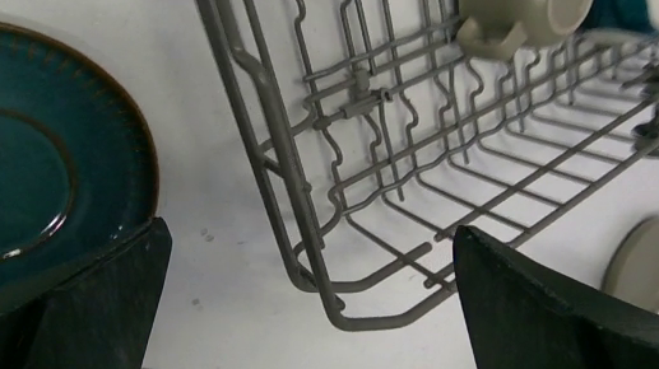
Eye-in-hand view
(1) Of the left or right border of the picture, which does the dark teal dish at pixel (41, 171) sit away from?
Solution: right
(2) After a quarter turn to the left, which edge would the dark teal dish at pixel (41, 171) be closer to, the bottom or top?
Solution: bottom
